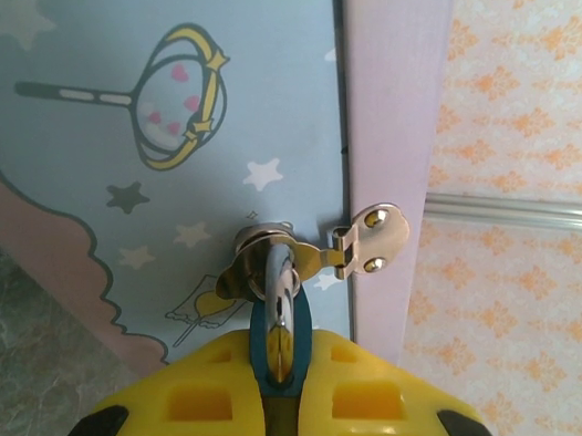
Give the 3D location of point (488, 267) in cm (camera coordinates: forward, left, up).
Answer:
(76.2, -34.0, -8.4)

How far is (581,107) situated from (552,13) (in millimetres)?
163

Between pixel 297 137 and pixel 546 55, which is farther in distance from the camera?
pixel 546 55

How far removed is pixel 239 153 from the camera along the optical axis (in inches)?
3.11

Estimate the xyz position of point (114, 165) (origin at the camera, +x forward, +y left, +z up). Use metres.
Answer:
(0.078, 0.032, 0.010)

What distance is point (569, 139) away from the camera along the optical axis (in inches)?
25.20

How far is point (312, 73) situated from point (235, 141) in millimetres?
18

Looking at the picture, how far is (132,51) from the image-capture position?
6.3 cm

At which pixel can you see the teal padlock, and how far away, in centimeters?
[300,324], 8.3 centimeters

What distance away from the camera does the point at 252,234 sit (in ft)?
0.29

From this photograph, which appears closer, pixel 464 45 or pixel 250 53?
pixel 250 53

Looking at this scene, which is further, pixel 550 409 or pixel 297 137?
pixel 550 409

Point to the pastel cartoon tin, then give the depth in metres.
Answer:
(149, 101), 0.070 metres

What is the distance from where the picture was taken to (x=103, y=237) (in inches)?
3.57

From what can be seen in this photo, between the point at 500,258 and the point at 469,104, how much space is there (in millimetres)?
295

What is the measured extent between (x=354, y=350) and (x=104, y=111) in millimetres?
61

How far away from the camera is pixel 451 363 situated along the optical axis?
69.3 cm

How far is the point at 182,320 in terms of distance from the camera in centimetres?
11.7

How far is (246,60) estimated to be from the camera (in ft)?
0.22
